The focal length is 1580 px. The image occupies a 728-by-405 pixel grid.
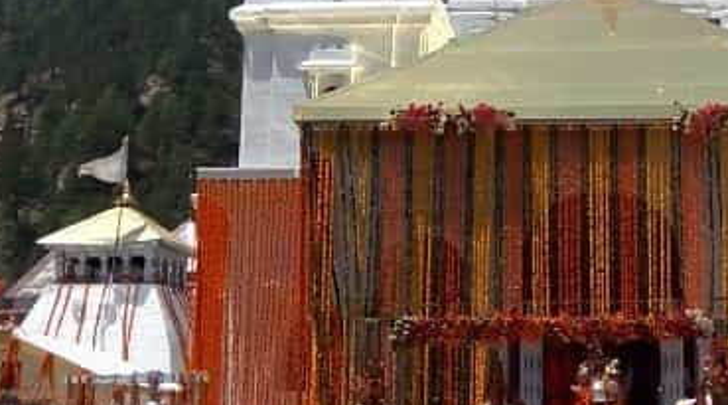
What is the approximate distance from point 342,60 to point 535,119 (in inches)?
241

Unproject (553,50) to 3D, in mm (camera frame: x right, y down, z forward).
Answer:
(2313, -1861, 19233)

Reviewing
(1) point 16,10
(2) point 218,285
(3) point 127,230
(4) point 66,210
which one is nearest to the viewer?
(2) point 218,285

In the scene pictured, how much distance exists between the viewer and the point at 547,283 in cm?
1813

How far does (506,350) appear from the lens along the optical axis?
1846 centimetres

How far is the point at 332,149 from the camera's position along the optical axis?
61.8 ft

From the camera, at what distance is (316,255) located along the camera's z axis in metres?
18.7

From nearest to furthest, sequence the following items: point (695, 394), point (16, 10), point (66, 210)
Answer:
point (695, 394), point (66, 210), point (16, 10)

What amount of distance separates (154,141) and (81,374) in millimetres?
39817

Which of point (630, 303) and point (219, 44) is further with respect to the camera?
point (219, 44)

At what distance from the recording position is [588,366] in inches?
675

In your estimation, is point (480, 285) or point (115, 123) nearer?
point (480, 285)

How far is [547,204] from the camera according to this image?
60.4 feet

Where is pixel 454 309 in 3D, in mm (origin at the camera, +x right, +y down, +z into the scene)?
(1052, 1235, 18337)

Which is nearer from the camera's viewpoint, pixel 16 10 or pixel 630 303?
pixel 630 303

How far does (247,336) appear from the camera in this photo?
21.0 meters

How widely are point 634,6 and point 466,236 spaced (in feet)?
12.2

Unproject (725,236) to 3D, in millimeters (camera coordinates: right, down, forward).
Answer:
(4181, 390, 18058)

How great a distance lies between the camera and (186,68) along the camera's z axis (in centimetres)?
6633

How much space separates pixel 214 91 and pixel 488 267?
47.4 m

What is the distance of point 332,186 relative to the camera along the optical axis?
1881 centimetres

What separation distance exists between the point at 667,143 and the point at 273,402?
20.4 feet

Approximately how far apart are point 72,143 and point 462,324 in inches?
1886
